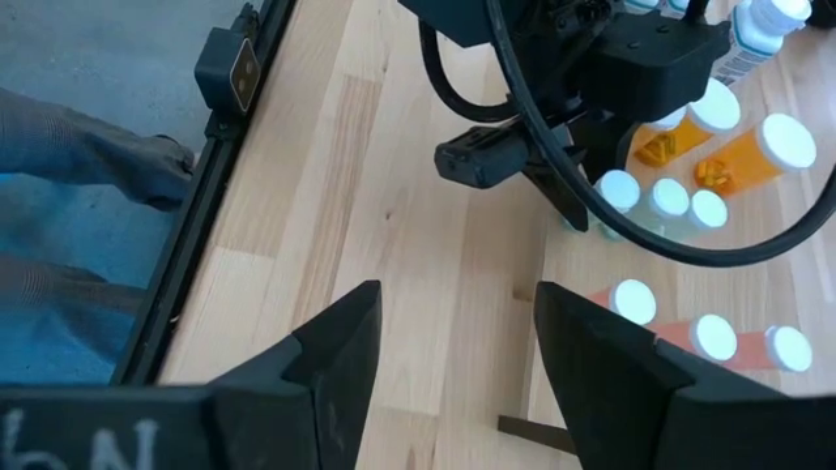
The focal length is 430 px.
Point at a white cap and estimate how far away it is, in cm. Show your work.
Pixel: (785, 137)
Edge pixels: (764, 121), (809, 166)
Size in the image = √((809 − 764)² + (166 − 121)²) = 64 px
True size ≈ 4.4 cm
Distance from the camera = focal length × true size ÷ size in the image = 430 × 4.4 ÷ 64 = 29.6 cm
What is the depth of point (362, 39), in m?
0.401
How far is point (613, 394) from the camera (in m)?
0.072
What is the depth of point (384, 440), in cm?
29.2
